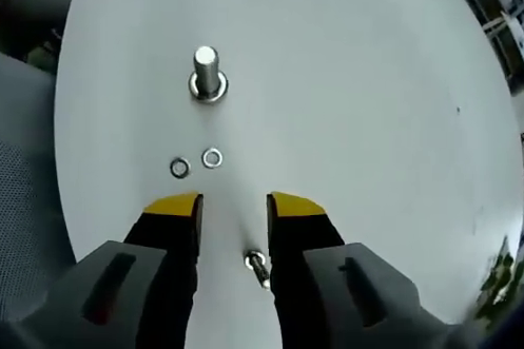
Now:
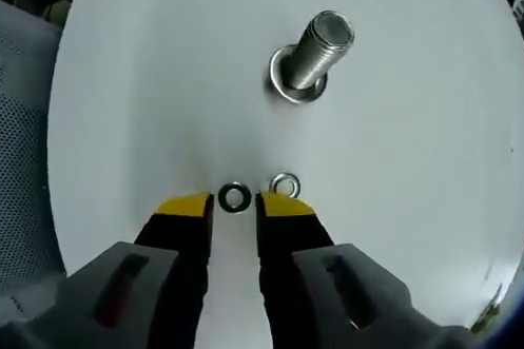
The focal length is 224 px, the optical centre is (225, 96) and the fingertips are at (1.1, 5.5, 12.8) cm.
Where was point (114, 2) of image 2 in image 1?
[89, 56]
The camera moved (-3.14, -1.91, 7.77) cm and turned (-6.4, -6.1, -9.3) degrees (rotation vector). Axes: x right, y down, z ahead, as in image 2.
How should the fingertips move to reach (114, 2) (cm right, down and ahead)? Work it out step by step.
Match in image 1: (89, 56)
Lens distortion: too large to triangulate
Depth ~ 16.3 cm
Right of the camera ~ -9.5 cm
Down from the camera ~ -8.1 cm
Offset = (right, down, depth) - fingertips = (-9.5, -8.1, 16.3) - (1.1, 5.5, 12.8) = (-10.6, -13.6, 3.5) cm
Between the fingers? no
